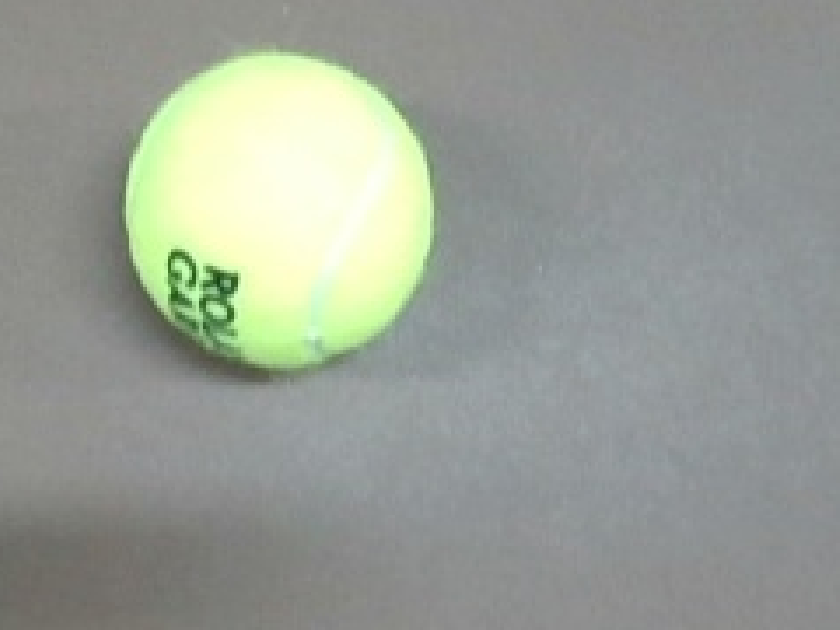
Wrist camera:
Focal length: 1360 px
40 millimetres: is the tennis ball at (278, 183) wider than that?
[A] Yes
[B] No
[A]
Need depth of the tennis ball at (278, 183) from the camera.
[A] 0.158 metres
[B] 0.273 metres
[B]
